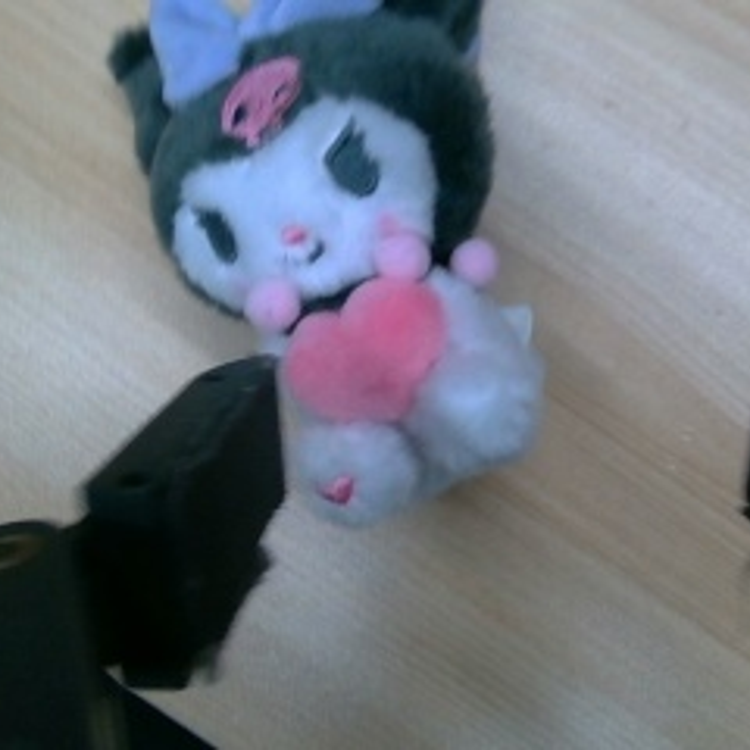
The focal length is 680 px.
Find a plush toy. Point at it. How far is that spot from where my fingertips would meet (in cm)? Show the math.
Where the fingertips would meet: at (515, 414), depth ≈ 11.2 cm
Plush toy: at (307, 101), depth ≈ 12.1 cm
Ahead = object depth − fingertip depth = 12.1 − 11.2 = 0.9 cm
Right of the fingertips ≈ -3.6 cm
Down from the fingertips ≈ -5.5 cm
Distance = √(ahead² + right² + down²) = √(0.9² + (-3.6)² + (-5.5)²) = 6.6 cm
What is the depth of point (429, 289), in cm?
12.8
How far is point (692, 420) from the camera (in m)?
0.171
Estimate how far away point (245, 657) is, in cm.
16.9
